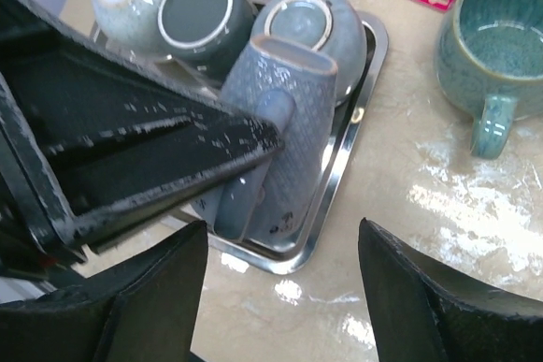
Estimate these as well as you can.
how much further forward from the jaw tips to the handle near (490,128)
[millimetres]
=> Something like 103 mm.
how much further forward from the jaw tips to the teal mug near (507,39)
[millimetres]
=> Something like 207 mm.
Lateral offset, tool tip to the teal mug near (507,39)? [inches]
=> 7.4 in right, approximately.
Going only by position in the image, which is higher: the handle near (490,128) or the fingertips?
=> In the image, the handle near (490,128) appears higher than the fingertips.
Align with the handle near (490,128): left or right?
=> Easy: right.
